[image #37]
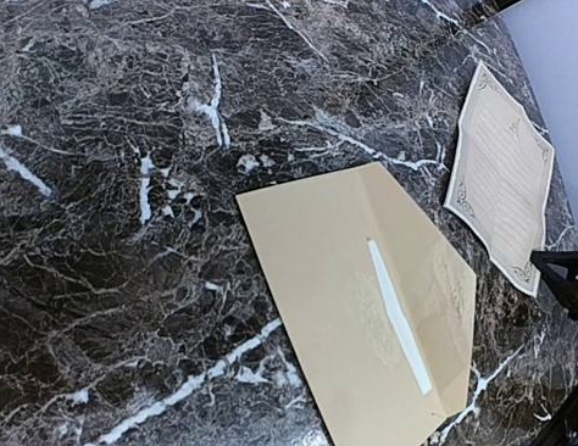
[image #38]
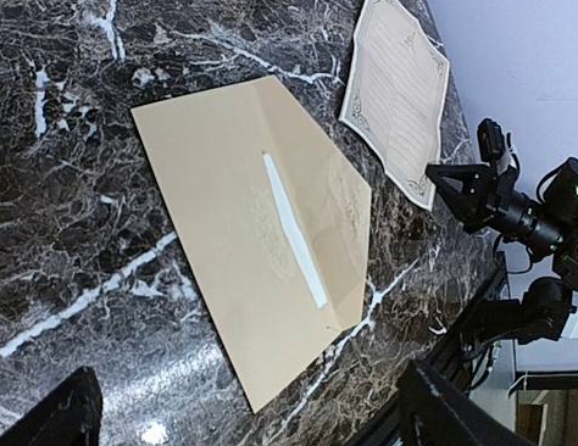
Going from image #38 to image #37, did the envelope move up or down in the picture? Down.
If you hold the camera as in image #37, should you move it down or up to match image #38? Down.
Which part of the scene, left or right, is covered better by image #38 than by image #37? Right.
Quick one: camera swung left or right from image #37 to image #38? Right.
